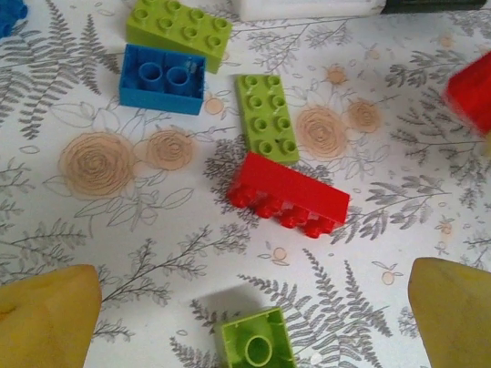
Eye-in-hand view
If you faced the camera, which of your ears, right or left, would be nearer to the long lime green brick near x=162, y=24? Right.
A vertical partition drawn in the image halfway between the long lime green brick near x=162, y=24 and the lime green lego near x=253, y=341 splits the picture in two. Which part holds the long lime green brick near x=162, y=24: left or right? Left.
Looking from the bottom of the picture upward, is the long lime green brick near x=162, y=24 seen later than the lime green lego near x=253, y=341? Yes.
